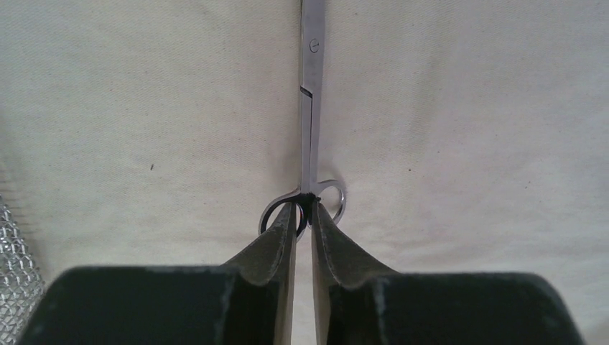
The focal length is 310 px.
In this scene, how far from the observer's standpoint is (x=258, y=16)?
4.70 inches

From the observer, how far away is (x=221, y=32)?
0.121 metres

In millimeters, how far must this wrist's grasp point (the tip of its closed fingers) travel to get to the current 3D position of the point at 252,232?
40

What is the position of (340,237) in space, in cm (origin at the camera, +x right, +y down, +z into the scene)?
(1.0, 2.1, 9.8)

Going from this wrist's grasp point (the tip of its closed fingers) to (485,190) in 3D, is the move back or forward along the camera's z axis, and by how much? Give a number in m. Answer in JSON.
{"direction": "forward", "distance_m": 0.022}

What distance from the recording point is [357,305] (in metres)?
0.044

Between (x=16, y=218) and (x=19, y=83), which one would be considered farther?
(x=16, y=218)

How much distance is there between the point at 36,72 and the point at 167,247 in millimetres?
100

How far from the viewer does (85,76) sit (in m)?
0.124

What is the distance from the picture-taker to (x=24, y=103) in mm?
128

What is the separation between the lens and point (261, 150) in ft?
0.486

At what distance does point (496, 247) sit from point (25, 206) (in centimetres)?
26.6

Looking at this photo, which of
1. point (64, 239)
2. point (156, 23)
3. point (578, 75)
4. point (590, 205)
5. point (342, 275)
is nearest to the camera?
point (342, 275)

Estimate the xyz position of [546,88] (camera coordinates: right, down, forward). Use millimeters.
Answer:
(113, -40, 145)

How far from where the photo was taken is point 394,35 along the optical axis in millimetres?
127

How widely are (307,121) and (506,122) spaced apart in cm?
9.9

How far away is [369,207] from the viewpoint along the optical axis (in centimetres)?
17.1

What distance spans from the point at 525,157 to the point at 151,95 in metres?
0.187

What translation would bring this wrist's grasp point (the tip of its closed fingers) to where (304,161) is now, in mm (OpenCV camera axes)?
(0, -22, 1)

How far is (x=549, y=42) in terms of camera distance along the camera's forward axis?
0.134 metres

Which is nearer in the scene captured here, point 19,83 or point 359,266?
point 359,266

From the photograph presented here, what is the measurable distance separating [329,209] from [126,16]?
124mm

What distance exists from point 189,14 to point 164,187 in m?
0.081

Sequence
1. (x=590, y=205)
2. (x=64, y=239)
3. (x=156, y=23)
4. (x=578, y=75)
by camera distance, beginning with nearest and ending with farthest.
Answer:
1. (x=156, y=23)
2. (x=578, y=75)
3. (x=64, y=239)
4. (x=590, y=205)

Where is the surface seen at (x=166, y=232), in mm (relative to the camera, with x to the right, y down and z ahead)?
(-76, 32, 167)

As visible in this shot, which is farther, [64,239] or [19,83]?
[64,239]

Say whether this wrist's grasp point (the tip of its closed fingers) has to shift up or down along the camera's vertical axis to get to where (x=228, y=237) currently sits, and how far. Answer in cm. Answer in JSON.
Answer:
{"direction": "down", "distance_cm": 1.9}
